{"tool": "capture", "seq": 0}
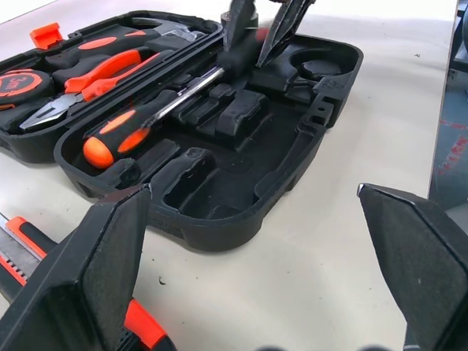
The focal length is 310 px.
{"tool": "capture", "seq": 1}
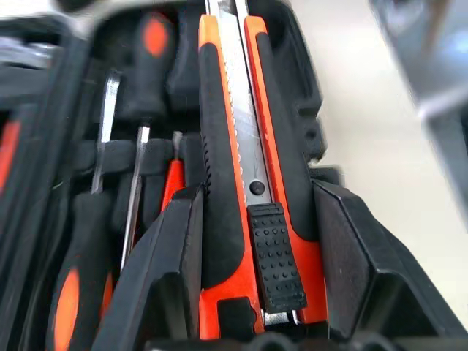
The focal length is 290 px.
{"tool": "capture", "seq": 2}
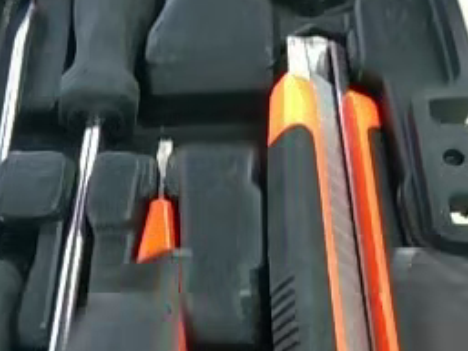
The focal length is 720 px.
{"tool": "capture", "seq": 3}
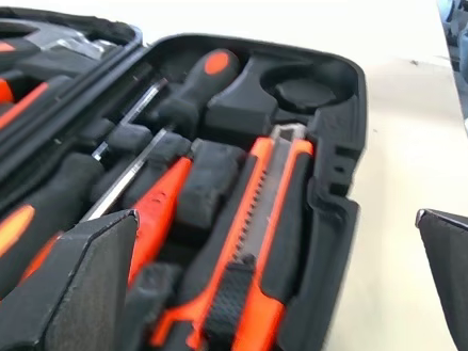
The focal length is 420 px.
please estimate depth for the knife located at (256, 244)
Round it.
16 cm
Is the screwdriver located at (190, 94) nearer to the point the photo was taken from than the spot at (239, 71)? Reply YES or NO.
YES
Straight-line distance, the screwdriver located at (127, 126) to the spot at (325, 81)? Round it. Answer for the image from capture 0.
15 cm
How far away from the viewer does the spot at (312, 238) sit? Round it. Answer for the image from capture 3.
16 cm
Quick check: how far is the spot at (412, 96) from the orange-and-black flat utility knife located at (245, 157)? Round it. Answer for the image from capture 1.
13 cm
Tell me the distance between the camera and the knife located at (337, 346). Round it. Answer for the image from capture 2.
14 cm
